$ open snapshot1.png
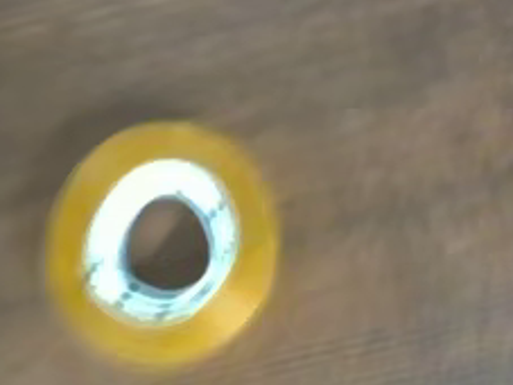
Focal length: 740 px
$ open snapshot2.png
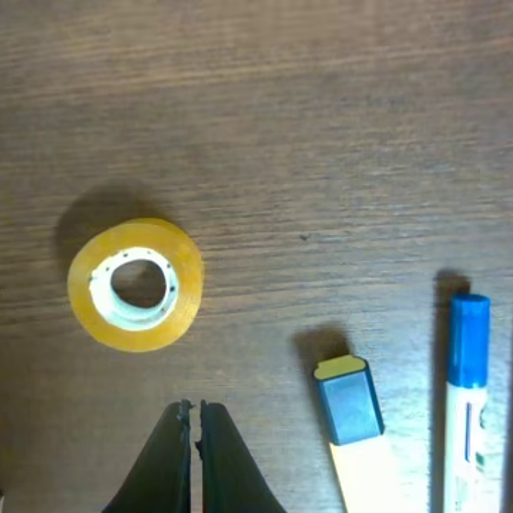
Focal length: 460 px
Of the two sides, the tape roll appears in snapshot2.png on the left.
